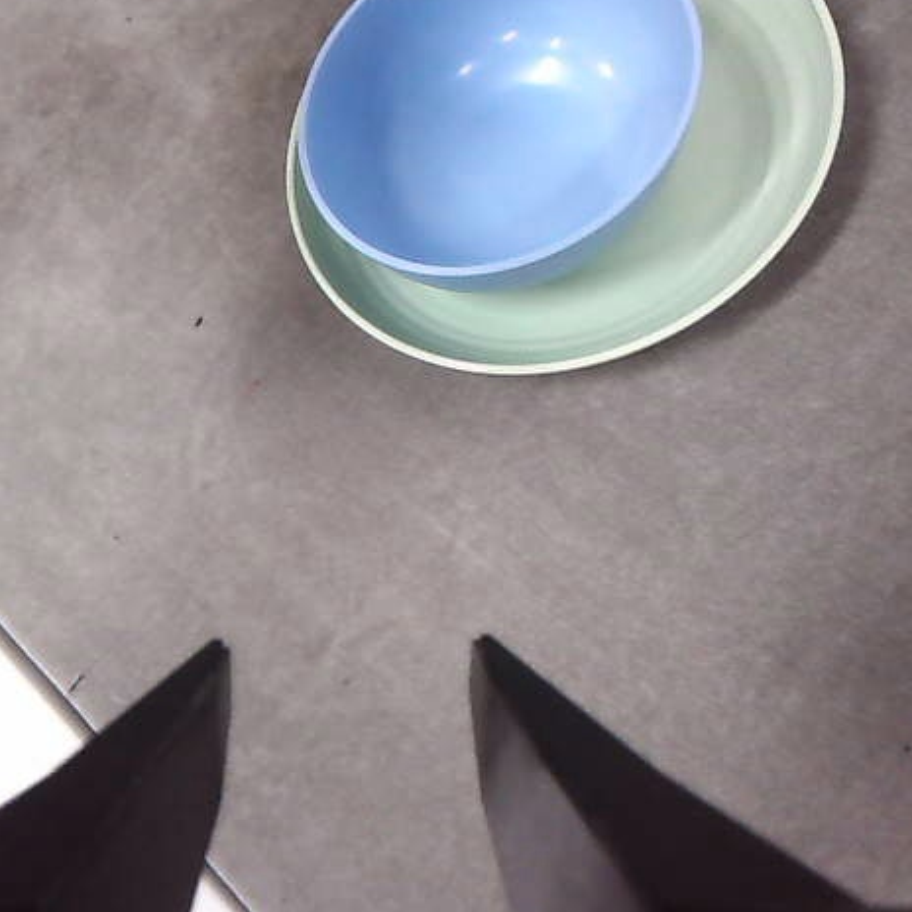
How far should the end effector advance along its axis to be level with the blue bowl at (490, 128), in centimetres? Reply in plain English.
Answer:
The gripper's remaining advance to be level with the blue bowl at (490, 128) is 26.8 cm.
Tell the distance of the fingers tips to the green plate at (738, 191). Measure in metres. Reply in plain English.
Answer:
The green plate at (738, 191) sits 0.265 m from the gripper's fingertips.
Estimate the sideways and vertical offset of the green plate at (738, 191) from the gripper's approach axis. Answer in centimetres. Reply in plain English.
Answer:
Aligning the claw with the green plate at (738, 191) in the tool frame takes 13.8 cm to the right and 4.5 cm up.
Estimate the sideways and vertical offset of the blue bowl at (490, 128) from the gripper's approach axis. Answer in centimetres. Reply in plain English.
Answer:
The alignment correction needed for the blue bowl at (490, 128) in the gripper frame is 5.6 cm to the right and 6.5 cm up.
